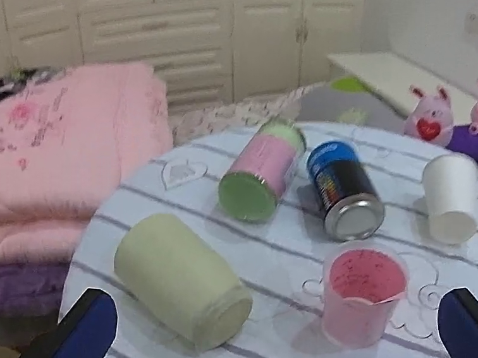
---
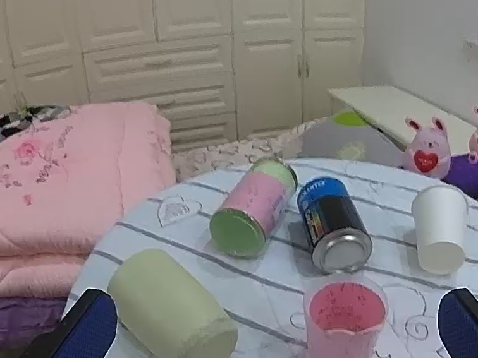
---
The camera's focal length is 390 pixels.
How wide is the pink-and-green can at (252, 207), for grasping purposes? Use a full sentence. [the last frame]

The span of the pink-and-green can at (252, 207) from edge to edge is 6.2 cm.

